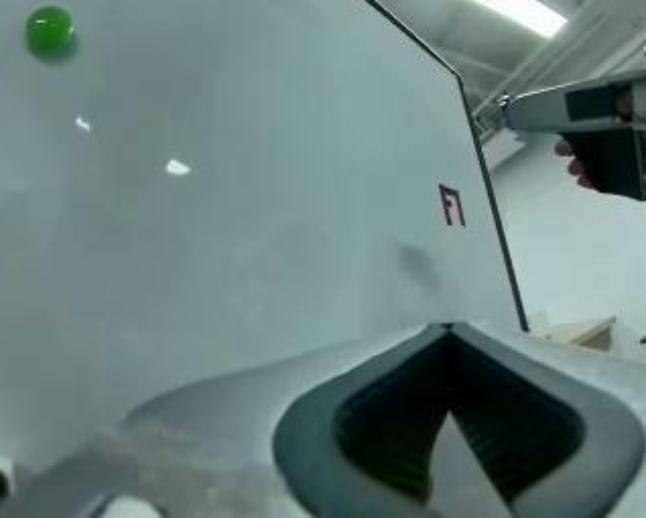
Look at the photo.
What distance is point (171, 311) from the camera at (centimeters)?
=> 16
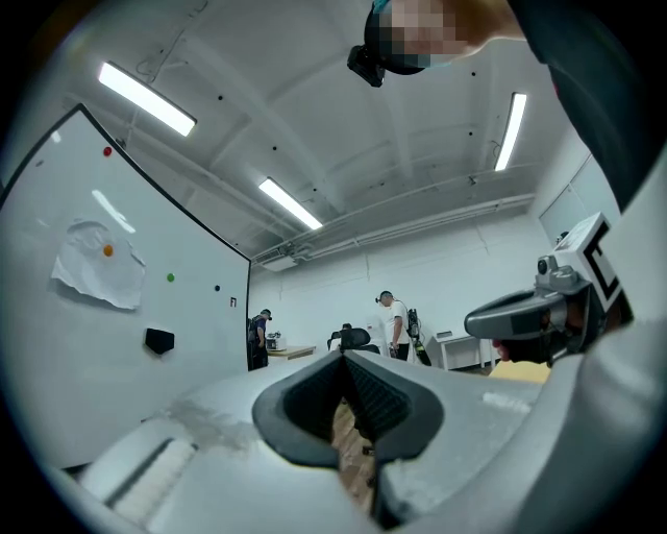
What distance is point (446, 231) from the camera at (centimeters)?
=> 299
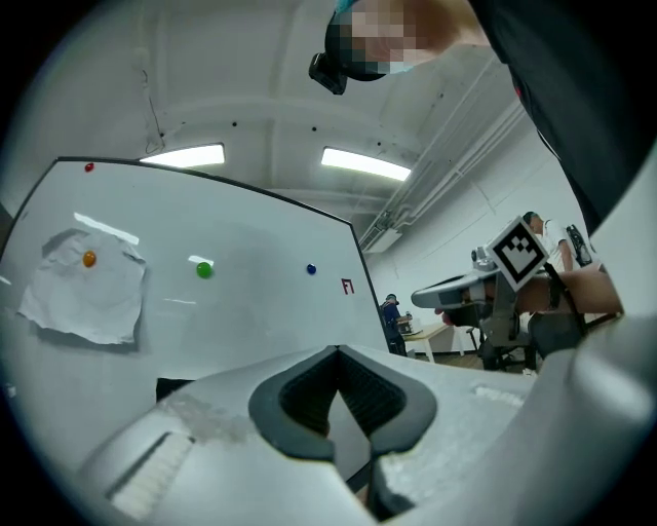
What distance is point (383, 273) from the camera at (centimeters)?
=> 403
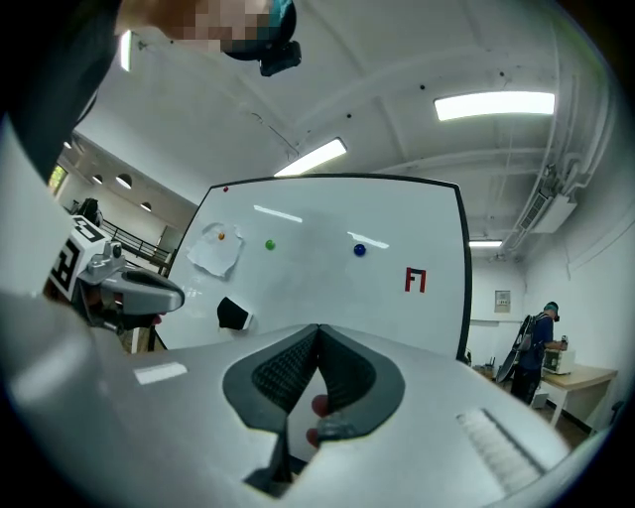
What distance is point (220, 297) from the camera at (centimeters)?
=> 44
